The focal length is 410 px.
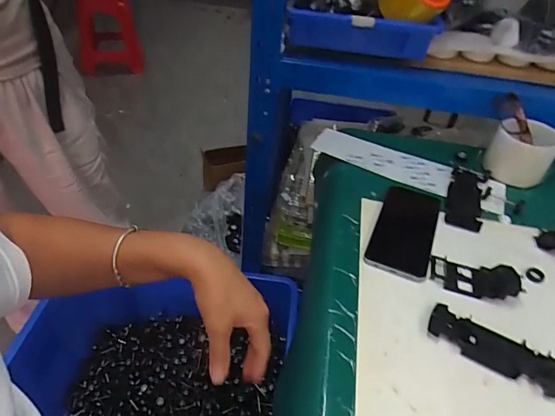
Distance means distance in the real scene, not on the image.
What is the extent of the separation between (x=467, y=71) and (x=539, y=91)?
11.4 centimetres

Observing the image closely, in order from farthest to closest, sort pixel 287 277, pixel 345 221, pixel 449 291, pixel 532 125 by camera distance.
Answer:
pixel 287 277 > pixel 532 125 > pixel 345 221 > pixel 449 291

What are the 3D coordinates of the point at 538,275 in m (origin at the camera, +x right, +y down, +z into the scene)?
(0.312, 0.081, 0.502)

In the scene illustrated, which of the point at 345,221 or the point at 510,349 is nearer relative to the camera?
the point at 510,349

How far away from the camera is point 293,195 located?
36.87 inches

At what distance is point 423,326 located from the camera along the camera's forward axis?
43.4cm

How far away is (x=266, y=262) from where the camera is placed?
105.4 cm

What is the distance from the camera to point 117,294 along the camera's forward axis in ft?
3.530

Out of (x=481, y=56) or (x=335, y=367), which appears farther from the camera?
(x=481, y=56)

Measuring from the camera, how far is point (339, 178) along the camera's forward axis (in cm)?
63.5

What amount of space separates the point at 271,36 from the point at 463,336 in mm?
491

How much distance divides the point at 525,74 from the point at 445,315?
0.516 metres

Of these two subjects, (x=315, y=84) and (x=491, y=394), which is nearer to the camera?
(x=491, y=394)

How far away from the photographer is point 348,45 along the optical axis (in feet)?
2.261

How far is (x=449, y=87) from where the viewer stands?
68.6 centimetres

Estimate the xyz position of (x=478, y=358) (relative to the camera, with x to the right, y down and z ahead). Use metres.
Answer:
(0.200, 0.150, 0.415)

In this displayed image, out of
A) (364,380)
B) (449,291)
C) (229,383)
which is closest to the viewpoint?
(364,380)

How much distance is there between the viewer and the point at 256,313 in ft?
1.352

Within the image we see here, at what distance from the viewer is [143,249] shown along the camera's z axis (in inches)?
15.26

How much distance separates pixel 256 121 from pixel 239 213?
0.481 m

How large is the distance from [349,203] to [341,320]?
192mm

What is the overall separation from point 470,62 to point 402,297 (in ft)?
1.498

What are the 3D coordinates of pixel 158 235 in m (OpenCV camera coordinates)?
(-0.115, 0.027, 0.392)
